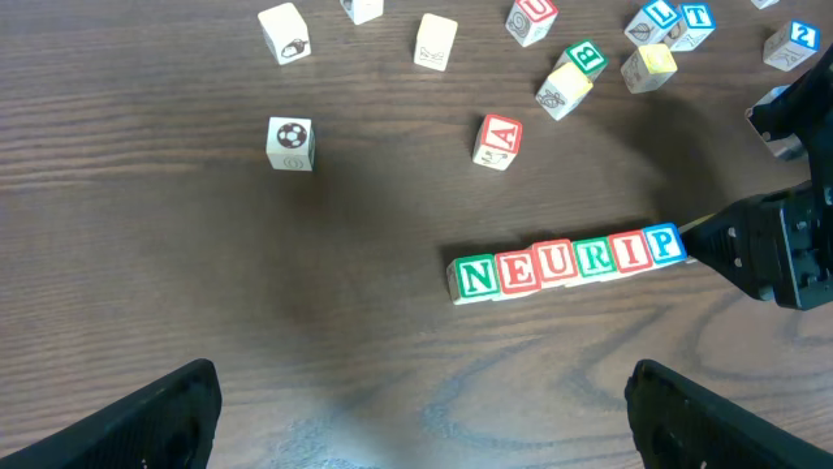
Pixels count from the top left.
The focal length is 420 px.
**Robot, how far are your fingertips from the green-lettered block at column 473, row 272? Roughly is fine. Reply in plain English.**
Around 205 millimeters, I'd say.

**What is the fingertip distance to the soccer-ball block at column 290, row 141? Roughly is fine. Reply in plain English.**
About 254 millimeters.

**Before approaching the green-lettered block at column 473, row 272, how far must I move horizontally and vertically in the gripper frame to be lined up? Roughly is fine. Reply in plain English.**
Move the gripper 38 millimeters to the right and 82 millimeters down.

